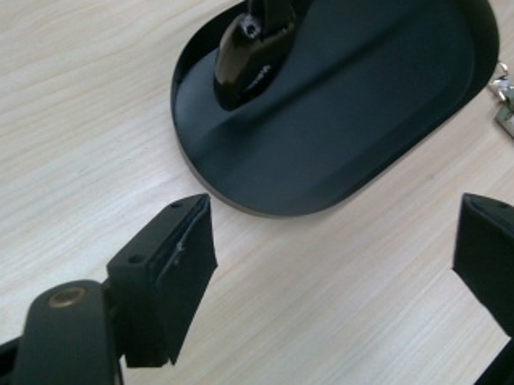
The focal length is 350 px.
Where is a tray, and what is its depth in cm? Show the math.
Position in the image: (346, 121)
Opposite edges: (172, 108), (460, 108)
Apparent span = 460 − 172 = 288 px
Physical span ≈ 23.4 cm
Depth = focal length × physical span / apparent span = 350 × 23.4 / 288 = 28.4 cm
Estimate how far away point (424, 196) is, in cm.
29.1
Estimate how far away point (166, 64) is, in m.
0.250
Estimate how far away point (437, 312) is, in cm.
27.8
